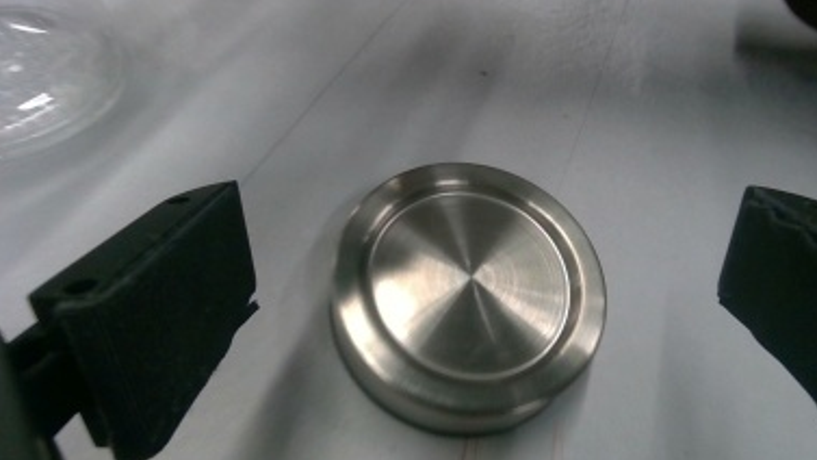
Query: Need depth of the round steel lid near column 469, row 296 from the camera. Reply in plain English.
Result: The image puts the round steel lid near column 469, row 296 at a depth of 118 millimeters.
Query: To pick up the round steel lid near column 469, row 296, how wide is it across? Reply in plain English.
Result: Side to side, the width of the round steel lid near column 469, row 296 is about 68 millimeters.
